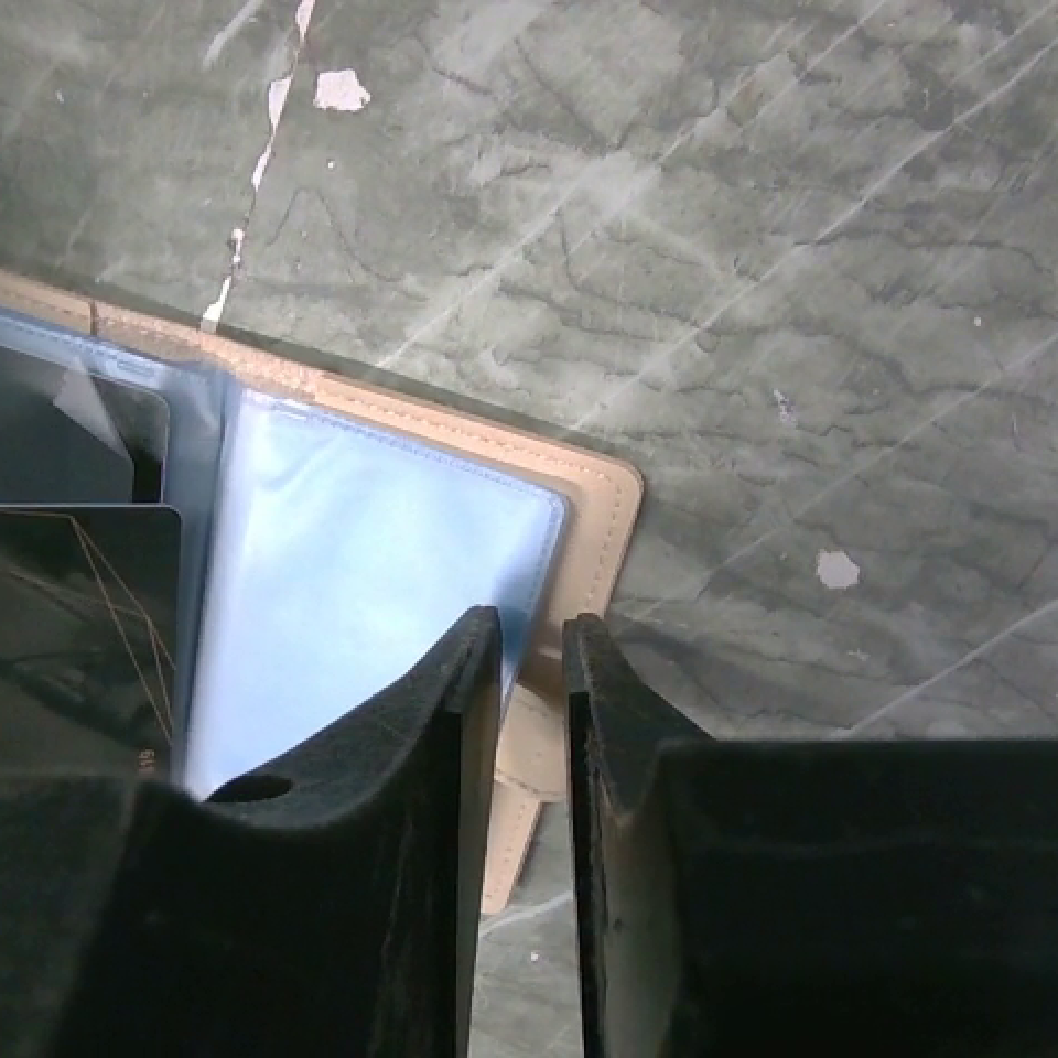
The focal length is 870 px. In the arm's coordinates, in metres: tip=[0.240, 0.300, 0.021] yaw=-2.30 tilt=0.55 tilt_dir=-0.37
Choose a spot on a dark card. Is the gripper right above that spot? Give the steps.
Dark card: pixel (7, 629)
Spot straight below the gripper: (557, 599)
Gap right in the image ~ -0.094 m
Gap up in the image ~ -0.003 m
Image right, in the arm's axes = (cos(yaw), sin(yaw)) = (cos(-2.30), sin(-2.30)) = (-0.666, -0.746)
Image up, in the arm's axes = (-sin(yaw), cos(yaw)) = (0.746, -0.666)
Move = gap right * image right + gap up * image up = -0.094 * (-0.666, -0.746) + (-0.003) * (0.746, -0.666) = (0.060, 0.072) m
Goal = tip + move = (0.240, 0.300) + (0.060, 0.072) = (0.300, 0.372) m
Length of the move = sqrt(0.060**2 + 0.072**2) = 0.094 m
Lined up (within 0.02 m)? 0.094 >= 0.02, so no
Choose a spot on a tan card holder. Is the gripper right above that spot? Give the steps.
Tan card holder: pixel (600, 486)
Spot straight below the gripper: (557, 599)
Gap right in the image ~ 0.007 m
Gap up in the image ~ 0.022 m
Image right, in the arm's axes = (cos(yaw), sin(yaw)) = (cos(-2.30), sin(-2.30)) = (-0.666, -0.746)
Image up, in the arm's axes = (-sin(yaw), cos(yaw)) = (0.746, -0.666)
Move = gap right * image right + gap up * image up = 0.007 * (-0.666, -0.746) + 0.022 * (0.746, -0.666) = (0.012, -0.020) m
Goal = tip + move = (0.240, 0.300) + (0.012, -0.020) = (0.252, 0.280) m
Length of the move = sqrt(0.012**2 + (-0.020)**2) = 0.023 m
Lined up (within 0.02 m)? 0.023 >= 0.02, so no
